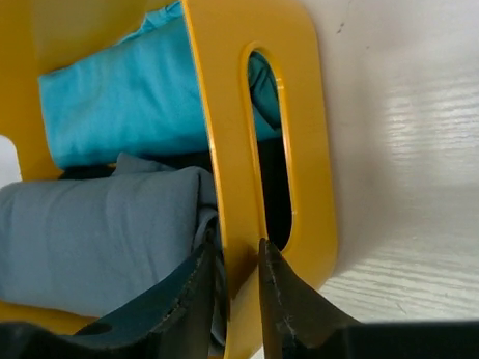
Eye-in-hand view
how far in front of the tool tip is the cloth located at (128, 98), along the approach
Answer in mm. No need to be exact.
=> 135 mm ahead.
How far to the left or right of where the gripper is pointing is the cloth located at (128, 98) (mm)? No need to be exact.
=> Maybe 72 mm left.
